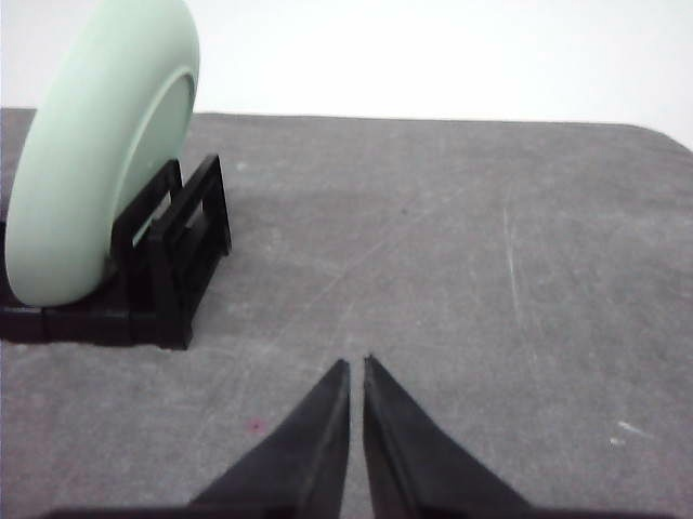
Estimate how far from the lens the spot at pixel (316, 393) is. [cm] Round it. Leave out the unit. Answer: 10
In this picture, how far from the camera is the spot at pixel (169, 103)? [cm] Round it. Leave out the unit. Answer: 27
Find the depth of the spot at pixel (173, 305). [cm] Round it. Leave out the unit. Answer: 28
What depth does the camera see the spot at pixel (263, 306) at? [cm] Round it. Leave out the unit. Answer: 33
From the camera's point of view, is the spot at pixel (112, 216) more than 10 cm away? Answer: Yep.
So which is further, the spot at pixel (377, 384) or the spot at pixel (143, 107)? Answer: spot at pixel (143, 107)
